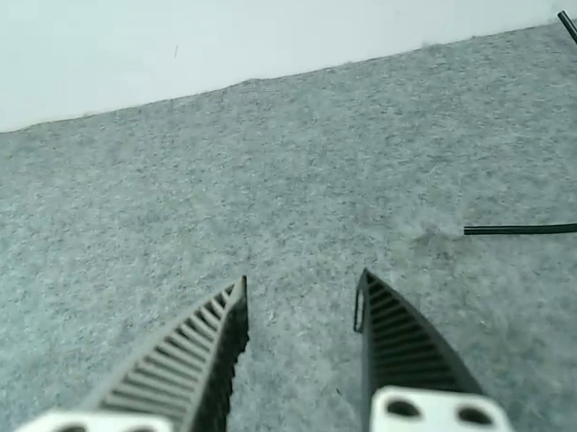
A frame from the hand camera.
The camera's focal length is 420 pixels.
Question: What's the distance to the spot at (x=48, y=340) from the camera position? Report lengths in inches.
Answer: 10.8 inches.

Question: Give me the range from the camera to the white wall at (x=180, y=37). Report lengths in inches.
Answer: 16.8 inches.

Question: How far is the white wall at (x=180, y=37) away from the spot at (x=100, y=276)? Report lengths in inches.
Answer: 10.1 inches.

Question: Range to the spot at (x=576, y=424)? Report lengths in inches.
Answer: 7.1 inches.

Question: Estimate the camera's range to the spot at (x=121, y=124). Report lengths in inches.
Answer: 17.9 inches.

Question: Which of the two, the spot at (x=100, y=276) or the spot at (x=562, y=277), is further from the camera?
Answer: The spot at (x=100, y=276).

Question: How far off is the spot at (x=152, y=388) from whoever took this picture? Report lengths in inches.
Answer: 3.2 inches.

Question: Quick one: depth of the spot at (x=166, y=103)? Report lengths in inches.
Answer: 18.4 inches.

